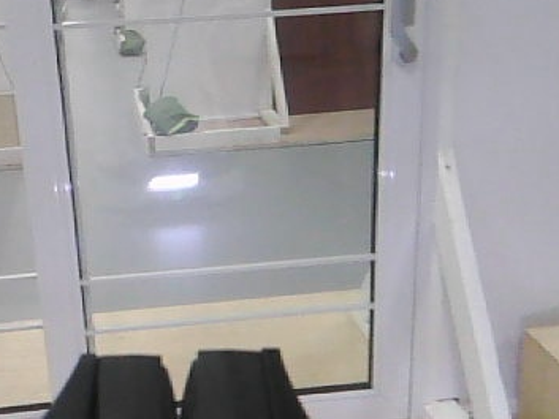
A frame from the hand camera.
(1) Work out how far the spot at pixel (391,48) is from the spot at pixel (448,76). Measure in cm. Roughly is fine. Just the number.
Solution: 13
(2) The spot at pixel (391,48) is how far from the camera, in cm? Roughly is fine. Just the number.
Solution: 142
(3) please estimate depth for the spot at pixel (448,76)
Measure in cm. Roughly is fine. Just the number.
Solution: 147
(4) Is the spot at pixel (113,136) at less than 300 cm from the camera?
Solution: yep
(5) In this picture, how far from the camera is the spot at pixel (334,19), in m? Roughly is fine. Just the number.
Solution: 1.40
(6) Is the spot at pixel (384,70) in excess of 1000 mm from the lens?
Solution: yep
